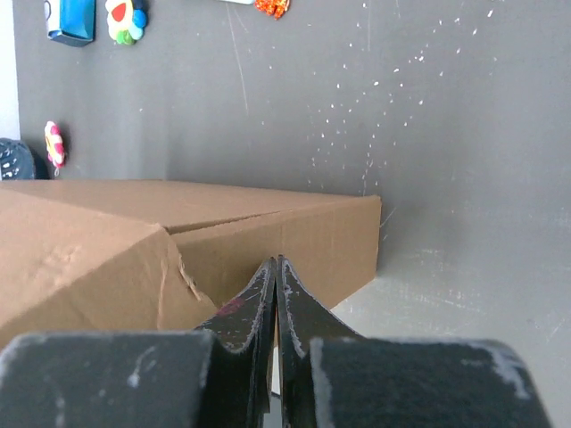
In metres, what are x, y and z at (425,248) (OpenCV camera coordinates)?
(0.096, 0.022, 0.240)

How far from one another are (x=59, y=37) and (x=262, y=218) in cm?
48.8

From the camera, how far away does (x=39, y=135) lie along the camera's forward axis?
60.6cm

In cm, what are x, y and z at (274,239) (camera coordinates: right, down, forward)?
(-0.5, 1.0, 15.3)

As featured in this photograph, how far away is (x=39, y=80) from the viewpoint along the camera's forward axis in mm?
592

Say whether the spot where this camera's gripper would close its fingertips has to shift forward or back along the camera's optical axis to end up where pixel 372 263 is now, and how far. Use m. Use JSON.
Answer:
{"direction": "forward", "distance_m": 0.106}

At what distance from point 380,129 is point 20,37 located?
713 millimetres

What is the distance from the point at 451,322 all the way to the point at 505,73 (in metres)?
0.160

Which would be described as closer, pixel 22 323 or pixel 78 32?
pixel 22 323

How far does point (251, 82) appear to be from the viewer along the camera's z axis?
320 mm

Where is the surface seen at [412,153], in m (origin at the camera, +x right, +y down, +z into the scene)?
(0.088, -0.044, 0.241)

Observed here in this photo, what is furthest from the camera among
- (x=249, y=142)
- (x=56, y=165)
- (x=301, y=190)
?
(x=56, y=165)

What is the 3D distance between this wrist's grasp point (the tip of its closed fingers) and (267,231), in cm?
1.5

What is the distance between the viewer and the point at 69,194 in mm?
183

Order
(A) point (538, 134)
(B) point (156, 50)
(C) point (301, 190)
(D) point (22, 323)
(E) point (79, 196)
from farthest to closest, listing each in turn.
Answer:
(B) point (156, 50), (C) point (301, 190), (A) point (538, 134), (E) point (79, 196), (D) point (22, 323)

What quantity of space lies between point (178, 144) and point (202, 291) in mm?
297

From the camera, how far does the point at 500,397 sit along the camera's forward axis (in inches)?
1.19

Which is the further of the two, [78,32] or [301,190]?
[78,32]

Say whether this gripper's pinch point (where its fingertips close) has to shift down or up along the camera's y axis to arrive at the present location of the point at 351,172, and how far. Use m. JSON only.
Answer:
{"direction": "up", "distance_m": 0.054}

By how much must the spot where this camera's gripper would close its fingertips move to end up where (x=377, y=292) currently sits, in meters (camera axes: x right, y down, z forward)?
(0.073, 0.036, 0.114)

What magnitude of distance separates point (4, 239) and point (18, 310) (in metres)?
0.060

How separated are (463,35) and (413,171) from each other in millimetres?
89

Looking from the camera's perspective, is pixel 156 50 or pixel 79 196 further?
pixel 156 50

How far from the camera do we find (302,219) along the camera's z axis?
6.63 inches

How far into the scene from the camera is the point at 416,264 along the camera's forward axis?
244 mm

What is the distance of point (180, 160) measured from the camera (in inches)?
15.18

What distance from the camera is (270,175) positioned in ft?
1.030
